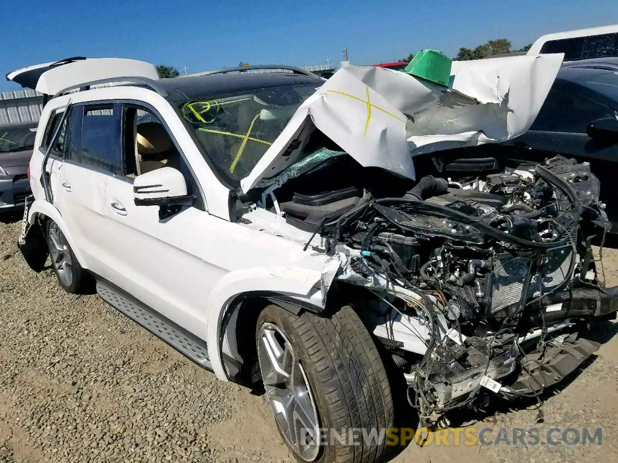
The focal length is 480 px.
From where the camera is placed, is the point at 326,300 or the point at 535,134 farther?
the point at 535,134

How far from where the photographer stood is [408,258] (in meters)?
2.26

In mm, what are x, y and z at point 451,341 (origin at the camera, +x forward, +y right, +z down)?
(2186, 647, 500)

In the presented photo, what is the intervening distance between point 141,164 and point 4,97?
17.6 meters

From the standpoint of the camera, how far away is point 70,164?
4070 millimetres

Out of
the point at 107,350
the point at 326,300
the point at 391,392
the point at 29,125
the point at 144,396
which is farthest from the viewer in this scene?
the point at 29,125

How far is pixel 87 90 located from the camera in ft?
13.4

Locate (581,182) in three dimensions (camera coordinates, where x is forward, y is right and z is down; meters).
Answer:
(2.84, 1.61, -0.29)

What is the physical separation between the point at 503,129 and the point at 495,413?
5.98 ft

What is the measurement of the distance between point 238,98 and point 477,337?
2245 mm

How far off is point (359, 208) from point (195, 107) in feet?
4.63

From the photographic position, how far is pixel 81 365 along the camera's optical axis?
12.0 ft

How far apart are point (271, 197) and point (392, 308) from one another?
0.92 m

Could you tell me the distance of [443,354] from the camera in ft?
7.06

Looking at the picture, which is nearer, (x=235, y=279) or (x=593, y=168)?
(x=235, y=279)

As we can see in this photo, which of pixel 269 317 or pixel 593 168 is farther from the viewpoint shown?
pixel 593 168

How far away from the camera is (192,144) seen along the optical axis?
285cm

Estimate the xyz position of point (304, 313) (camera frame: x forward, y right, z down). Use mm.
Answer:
(2291, -19, 391)

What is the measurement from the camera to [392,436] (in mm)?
2539

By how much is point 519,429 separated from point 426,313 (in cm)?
105

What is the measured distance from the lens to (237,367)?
2.72 metres

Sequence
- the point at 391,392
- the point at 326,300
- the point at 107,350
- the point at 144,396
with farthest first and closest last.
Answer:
the point at 107,350
the point at 144,396
the point at 391,392
the point at 326,300

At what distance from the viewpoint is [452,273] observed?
2.28m
